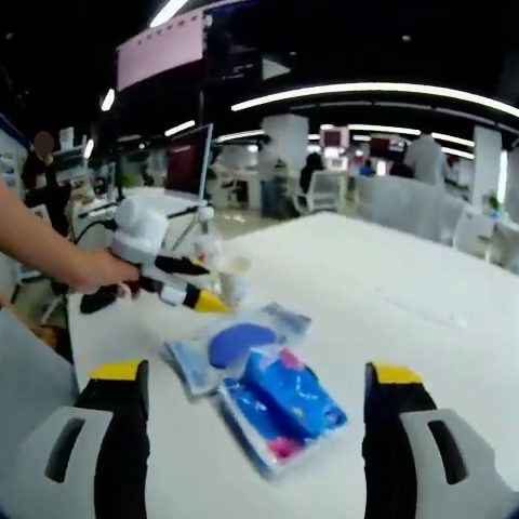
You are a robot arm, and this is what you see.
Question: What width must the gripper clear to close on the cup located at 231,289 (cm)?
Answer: The cup located at 231,289: about 4.9 cm.

